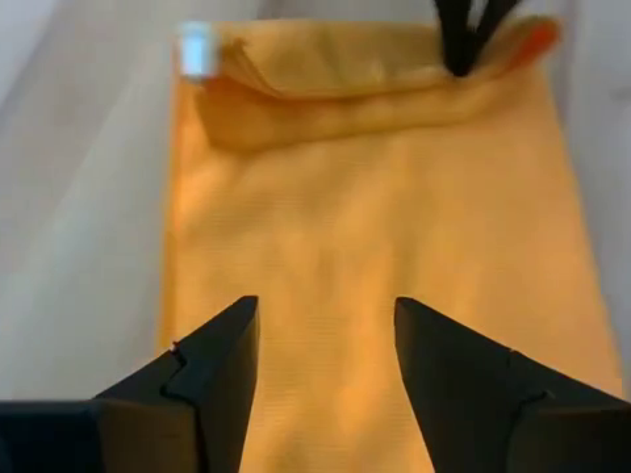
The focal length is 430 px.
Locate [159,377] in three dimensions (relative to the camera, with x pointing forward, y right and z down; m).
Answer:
(0.063, -0.024, 0.022)

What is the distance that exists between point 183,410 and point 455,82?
225 mm

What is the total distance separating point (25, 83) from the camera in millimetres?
205

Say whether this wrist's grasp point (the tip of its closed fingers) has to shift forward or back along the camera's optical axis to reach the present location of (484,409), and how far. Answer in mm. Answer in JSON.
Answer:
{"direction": "back", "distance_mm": 42}

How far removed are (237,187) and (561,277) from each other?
0.158 meters

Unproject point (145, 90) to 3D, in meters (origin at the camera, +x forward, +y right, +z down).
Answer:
(0.213, -0.087, -0.075)

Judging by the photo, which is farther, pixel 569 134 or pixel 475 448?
pixel 569 134

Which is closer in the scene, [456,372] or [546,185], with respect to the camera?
[456,372]

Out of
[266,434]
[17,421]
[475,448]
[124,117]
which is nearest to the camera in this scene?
[17,421]

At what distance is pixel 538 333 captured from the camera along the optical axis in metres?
0.194

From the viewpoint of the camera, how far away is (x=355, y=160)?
211 millimetres

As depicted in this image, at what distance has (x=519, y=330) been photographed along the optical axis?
0.193 meters

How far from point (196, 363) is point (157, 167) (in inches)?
6.04

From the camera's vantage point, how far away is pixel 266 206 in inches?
7.72

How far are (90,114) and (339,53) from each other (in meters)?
0.129

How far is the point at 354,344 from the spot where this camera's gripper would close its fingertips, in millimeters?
75

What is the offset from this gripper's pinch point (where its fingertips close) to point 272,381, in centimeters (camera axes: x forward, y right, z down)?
(6.0, -2.1, 3.8)

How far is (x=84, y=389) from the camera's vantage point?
165 mm

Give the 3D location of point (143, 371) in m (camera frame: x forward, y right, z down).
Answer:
(0.065, -0.027, 0.021)

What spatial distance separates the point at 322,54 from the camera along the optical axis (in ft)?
0.706

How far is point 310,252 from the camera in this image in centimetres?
19.1

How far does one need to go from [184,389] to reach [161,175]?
15.8 cm

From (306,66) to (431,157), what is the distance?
0.253 feet

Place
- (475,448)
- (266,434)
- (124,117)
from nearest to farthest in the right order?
(475,448) → (266,434) → (124,117)

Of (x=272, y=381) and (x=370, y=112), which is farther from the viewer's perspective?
(x=370, y=112)

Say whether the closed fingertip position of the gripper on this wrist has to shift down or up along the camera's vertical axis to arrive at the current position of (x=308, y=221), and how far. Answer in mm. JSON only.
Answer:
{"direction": "up", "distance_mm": 27}

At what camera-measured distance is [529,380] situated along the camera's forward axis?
0.214ft
